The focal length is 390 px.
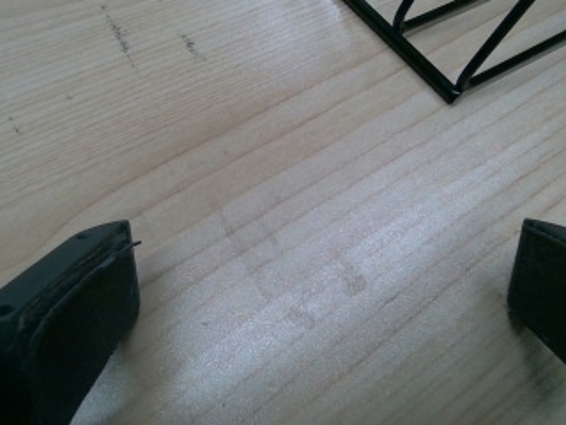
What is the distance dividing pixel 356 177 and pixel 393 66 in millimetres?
48

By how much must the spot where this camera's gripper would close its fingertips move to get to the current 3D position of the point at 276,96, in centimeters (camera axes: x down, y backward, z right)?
(-4.6, -1.5, -1.1)

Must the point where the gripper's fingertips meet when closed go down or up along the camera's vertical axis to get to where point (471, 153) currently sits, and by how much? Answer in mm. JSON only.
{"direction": "up", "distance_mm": 26}

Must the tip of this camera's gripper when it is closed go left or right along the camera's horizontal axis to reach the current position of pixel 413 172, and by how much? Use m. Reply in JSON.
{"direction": "right", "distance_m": 0.030}

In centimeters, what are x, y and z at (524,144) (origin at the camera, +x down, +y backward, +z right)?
(-2.1, -11.9, 7.5)

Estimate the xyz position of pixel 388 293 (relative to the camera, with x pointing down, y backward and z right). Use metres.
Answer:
(0.021, -0.099, 0.027)

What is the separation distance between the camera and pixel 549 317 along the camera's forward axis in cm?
7.6

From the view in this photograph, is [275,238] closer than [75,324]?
No

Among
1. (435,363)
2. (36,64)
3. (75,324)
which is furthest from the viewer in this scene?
(36,64)

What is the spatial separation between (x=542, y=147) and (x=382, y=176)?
0.168 feet

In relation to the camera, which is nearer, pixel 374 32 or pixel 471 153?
pixel 471 153

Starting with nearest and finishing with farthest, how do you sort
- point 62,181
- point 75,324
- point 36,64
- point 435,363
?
point 75,324 < point 435,363 < point 62,181 < point 36,64

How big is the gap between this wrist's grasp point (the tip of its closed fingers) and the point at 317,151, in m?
0.03

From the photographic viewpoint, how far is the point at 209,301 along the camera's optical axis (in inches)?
3.88

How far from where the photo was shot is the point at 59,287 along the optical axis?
61 mm

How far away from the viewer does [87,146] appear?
0.12 metres

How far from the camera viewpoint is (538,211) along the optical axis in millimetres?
109

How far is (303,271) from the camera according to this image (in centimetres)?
10.2

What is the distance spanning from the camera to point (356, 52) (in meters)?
0.14

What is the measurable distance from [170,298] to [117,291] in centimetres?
2.3

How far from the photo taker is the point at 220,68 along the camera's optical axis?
13.5 cm

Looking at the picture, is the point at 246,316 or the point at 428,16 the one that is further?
the point at 428,16

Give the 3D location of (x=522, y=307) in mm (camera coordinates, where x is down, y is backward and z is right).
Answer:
(22, -87, 54)

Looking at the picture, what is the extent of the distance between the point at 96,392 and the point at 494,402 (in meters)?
0.09

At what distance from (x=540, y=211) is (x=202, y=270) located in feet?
0.32

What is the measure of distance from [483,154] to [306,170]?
5.5 cm

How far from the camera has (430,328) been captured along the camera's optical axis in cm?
9.5
